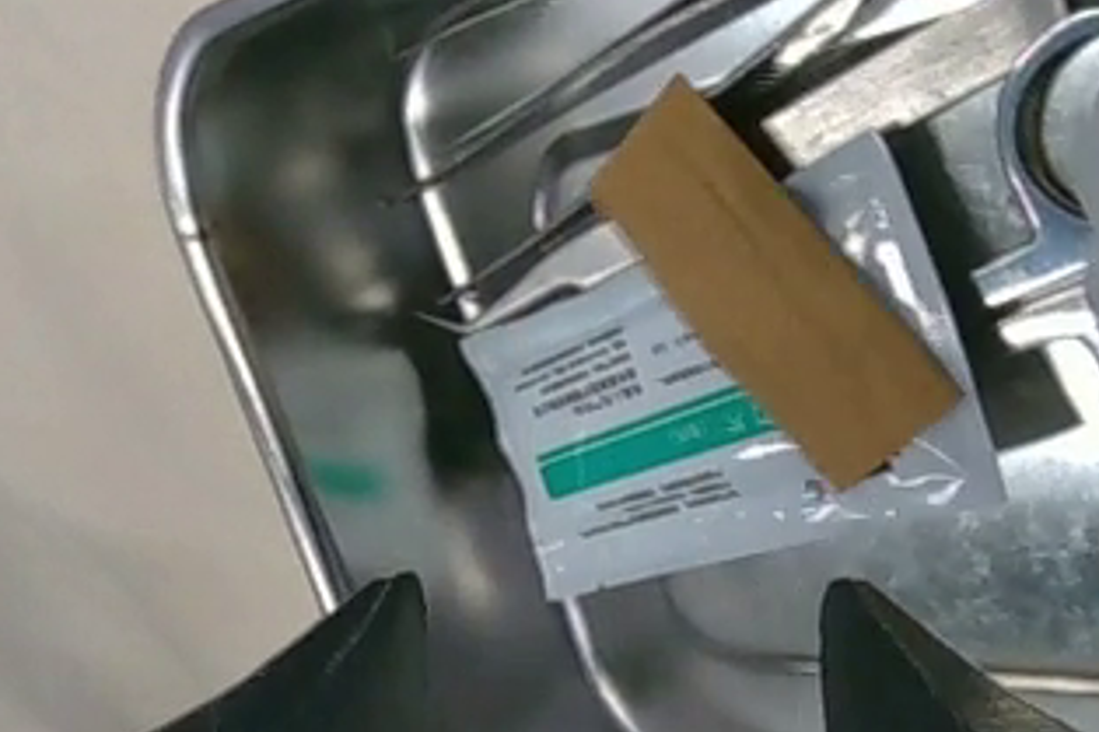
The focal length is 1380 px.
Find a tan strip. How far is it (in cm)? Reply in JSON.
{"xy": [771, 281], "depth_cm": 18.6}
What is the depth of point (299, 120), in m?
0.220
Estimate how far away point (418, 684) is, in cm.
14.8
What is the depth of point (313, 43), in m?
0.203
